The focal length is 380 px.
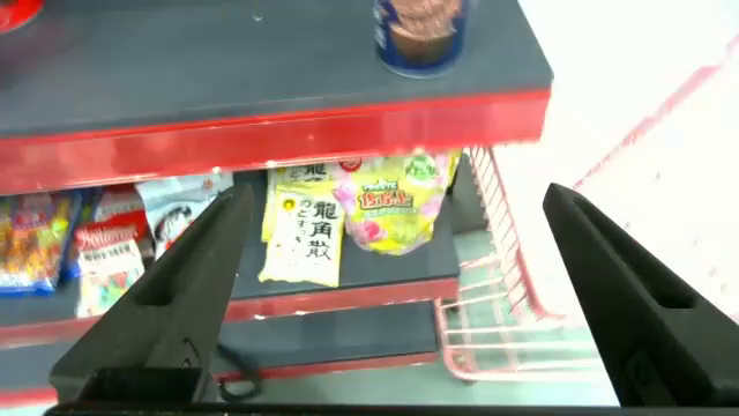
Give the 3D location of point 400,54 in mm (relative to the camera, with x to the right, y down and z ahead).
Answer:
(22, -108, 262)

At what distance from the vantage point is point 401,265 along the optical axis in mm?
657

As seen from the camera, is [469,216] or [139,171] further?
[469,216]

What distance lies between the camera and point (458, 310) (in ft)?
3.454

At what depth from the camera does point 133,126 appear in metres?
0.268

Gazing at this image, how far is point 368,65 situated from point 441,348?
0.862 m

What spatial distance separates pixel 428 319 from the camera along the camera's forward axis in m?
1.005

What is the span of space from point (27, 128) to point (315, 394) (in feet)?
3.075

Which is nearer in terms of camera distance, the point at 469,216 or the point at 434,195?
the point at 434,195

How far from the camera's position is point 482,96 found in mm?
272

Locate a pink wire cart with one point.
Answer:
[507,302]

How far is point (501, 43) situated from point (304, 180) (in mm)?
484

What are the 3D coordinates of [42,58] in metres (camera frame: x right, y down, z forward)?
(-0.267, -0.125, 0.310)

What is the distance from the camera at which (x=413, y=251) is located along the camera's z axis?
0.668 metres

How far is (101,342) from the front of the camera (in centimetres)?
6.9

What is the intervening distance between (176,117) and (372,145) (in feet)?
0.461

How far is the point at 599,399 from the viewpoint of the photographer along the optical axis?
3.278 feet

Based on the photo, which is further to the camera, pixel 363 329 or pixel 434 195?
pixel 363 329
